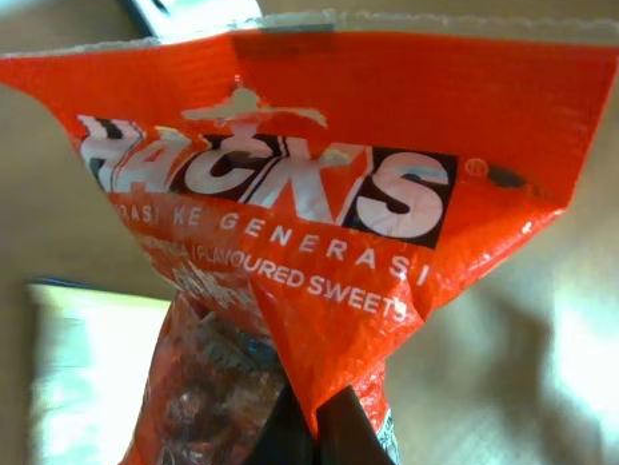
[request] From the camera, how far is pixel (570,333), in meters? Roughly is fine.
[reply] Close to 0.41 m.
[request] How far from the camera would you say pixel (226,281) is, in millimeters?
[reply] It's roughly 96 mm from the lens.
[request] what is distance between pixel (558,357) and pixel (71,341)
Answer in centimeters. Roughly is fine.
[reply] About 41 cm.
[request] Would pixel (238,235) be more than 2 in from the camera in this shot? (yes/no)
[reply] yes
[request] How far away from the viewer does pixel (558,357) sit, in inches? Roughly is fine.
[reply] About 16 in from the camera.
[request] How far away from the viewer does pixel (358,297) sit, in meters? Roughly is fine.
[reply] That's 0.08 m.
